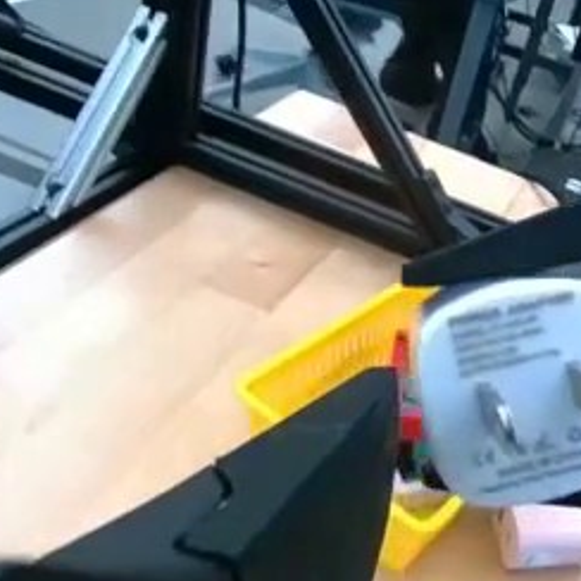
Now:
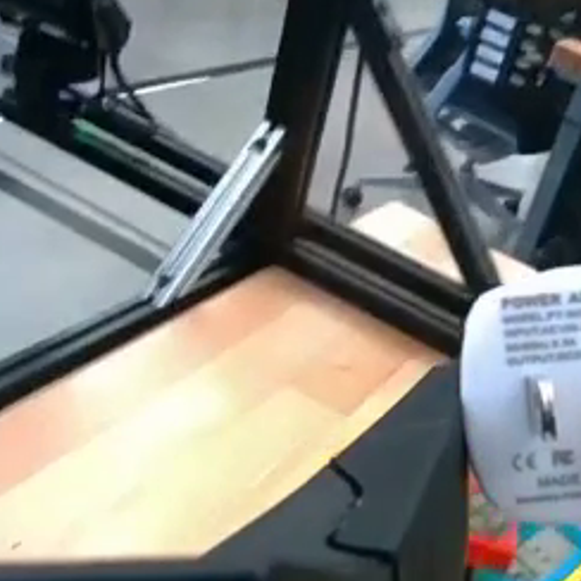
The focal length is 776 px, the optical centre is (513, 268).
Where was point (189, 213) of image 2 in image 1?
[71, 114]
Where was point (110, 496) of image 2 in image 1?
[23, 414]
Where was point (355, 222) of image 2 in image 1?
[261, 114]
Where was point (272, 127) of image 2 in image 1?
[152, 13]
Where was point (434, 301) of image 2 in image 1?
[352, 188]
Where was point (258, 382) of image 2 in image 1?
[171, 285]
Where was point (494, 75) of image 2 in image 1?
out of view
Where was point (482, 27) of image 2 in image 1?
out of view
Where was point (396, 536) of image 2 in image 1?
on the gripper
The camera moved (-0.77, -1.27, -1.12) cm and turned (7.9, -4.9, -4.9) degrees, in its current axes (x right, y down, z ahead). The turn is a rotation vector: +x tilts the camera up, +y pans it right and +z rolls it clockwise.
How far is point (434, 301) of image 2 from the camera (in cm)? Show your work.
In image 1: (352, 188)
Lens distortion: small
Without the rotation = (352, 188) rotated by (-7.9, 4.9, 4.9) degrees = (424, 285)
Parallax in y = 285 - 301 = -16 px
Pixels from centre = 285 - 268 = 17 px
Depth = (focal length × move down - pixels from centre × move ahead) / parallax = (776 × (-1.27) - 17 × (-1.12)) / (-16) = (-985.52 - (-19.04)) / (-16) = -966.48 / (-16) = 60.4 cm
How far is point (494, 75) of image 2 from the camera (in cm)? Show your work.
In image 1: out of view, so can't triangulate
Depth by eye ≈ 193.1 cm
